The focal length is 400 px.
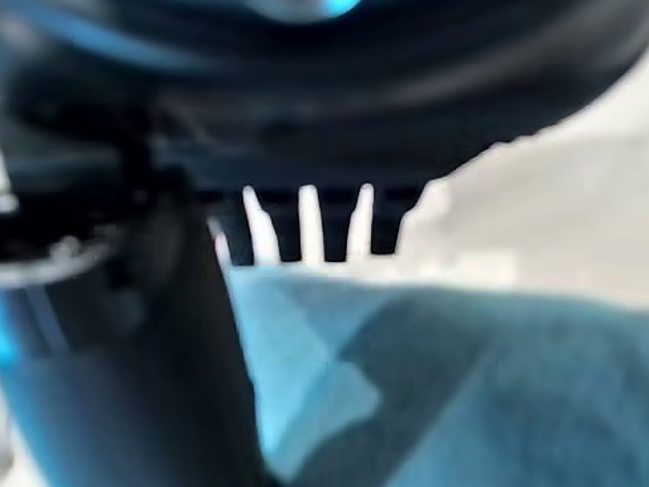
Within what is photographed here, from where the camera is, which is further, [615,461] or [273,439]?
[273,439]

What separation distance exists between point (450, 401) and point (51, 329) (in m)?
0.08

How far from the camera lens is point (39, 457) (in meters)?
0.06

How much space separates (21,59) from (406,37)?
0.142 feet

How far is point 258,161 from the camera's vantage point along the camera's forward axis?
67 millimetres

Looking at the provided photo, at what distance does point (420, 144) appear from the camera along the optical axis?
0.06m

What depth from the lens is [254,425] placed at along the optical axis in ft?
0.25

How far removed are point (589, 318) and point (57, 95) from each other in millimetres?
107

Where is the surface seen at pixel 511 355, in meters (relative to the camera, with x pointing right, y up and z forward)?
(0.042, -0.025, 0.089)

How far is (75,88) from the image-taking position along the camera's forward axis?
0.05 meters

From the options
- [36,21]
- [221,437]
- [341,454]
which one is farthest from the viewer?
[341,454]

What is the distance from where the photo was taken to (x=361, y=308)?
112 mm

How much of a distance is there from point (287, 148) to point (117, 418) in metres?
0.05

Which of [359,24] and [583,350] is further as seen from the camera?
[583,350]

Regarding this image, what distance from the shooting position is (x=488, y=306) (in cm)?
9.8

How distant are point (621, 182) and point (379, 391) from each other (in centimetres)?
14.3

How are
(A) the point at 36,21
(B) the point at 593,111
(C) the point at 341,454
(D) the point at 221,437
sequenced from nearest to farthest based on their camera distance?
(A) the point at 36,21 < (D) the point at 221,437 < (C) the point at 341,454 < (B) the point at 593,111

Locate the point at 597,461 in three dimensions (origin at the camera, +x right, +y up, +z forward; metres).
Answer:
(0.051, -0.041, 0.073)

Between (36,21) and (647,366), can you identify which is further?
(647,366)

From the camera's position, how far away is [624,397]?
3.03 inches

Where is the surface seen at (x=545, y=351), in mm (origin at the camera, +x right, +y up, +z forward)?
(49, -24, 87)

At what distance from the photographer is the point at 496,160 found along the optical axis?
21.6 centimetres

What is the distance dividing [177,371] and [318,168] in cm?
4.0
